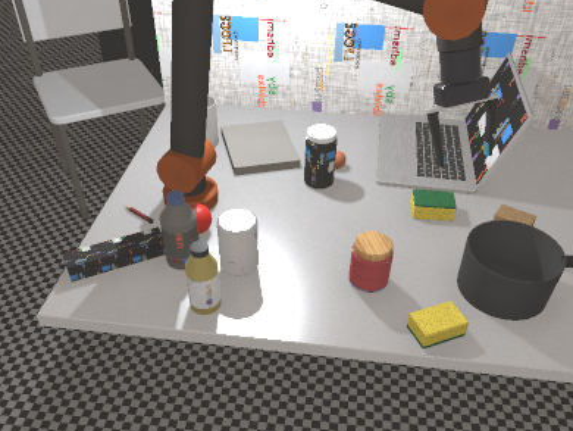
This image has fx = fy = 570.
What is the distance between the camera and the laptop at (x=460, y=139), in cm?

147 centimetres

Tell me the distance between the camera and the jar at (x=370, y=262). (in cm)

100 centimetres

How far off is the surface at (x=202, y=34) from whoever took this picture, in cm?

100 centimetres

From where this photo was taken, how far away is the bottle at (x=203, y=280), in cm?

94 centimetres

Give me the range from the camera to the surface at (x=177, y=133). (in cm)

112 centimetres

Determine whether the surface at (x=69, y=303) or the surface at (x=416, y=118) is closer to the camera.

the surface at (x=69, y=303)

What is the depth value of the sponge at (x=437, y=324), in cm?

94 centimetres

